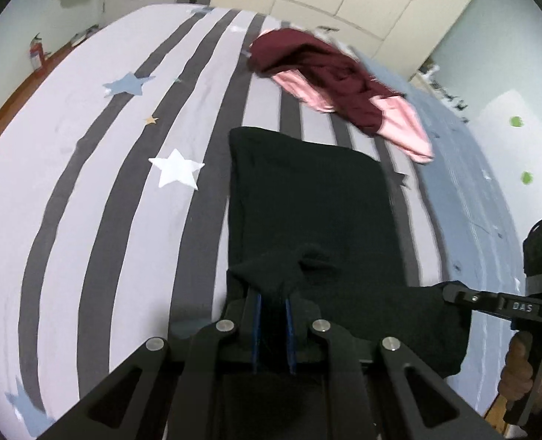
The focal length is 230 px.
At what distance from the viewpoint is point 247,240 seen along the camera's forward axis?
233mm

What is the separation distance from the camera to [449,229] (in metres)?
0.389

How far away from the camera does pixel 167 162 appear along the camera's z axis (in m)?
0.258

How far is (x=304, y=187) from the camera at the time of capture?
0.280 metres

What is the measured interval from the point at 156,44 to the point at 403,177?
645mm

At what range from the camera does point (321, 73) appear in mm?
370

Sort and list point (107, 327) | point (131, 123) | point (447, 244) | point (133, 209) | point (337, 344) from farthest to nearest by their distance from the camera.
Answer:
point (447, 244), point (131, 123), point (133, 209), point (107, 327), point (337, 344)

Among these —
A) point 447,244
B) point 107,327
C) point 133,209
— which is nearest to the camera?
point 107,327

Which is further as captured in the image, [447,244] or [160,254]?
[447,244]

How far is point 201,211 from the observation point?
0.246m

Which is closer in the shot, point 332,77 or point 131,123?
point 131,123

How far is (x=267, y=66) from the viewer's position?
381 mm

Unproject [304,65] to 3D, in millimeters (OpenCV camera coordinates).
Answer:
(68, -313, 379)

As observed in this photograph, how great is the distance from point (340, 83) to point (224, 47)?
0.963ft

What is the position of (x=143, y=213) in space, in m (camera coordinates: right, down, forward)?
(-0.140, -0.007, 0.223)

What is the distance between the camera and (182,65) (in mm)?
355

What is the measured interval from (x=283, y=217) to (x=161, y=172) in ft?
0.514

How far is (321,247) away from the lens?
0.813 ft

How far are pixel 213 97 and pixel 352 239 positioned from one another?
30.9 centimetres

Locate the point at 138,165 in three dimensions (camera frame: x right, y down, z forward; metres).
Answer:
(-0.165, -0.069, 0.244)

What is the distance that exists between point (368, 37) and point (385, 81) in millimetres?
904

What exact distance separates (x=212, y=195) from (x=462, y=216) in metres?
0.611

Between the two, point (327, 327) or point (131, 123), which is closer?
point (327, 327)
